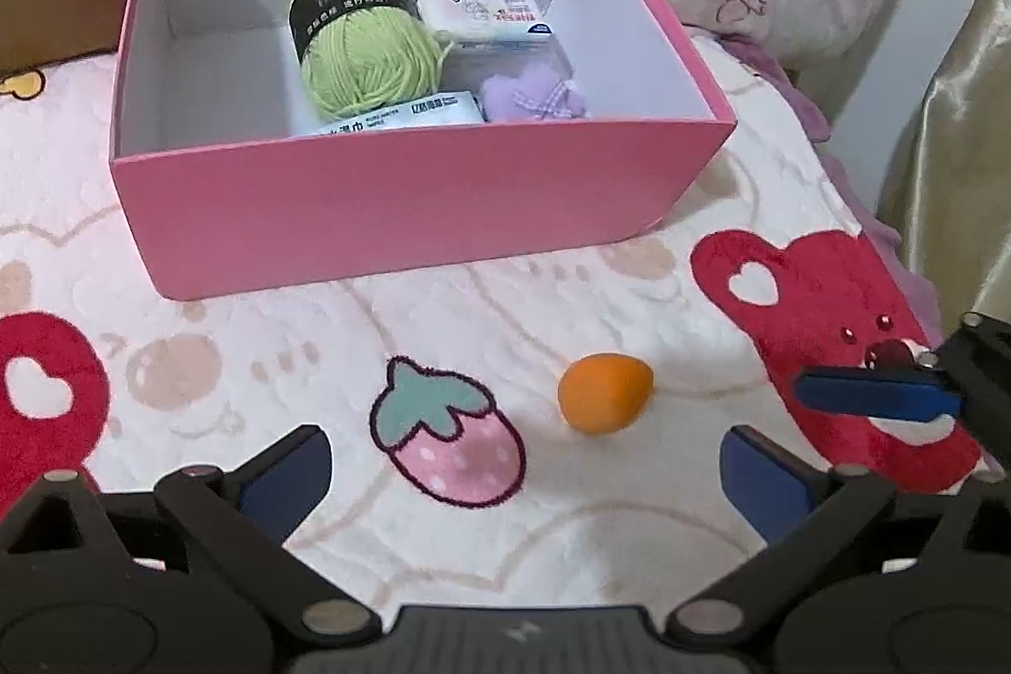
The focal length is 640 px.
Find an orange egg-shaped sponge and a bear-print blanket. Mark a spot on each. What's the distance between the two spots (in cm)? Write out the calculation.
Orange egg-shaped sponge: pixel (605, 394), depth ≈ 29.8 cm
Bear-print blanket: pixel (136, 334), depth ≈ 27.4 cm
Offset across the image ≈ 23.1 cm
Depth offset = 29.8 - 27.4 = 2.4 cm
Straight-line distance = sqrt(offset across the image^2 + depth offset^2) = sqrt(23.1^2 + 2.4^2) = 23.2 cm
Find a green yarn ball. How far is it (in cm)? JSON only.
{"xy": [364, 49], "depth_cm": 31.7}
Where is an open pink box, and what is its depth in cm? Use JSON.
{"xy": [420, 219], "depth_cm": 29.4}
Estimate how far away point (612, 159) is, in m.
0.299
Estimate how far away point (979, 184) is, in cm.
61.0
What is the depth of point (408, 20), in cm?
32.8
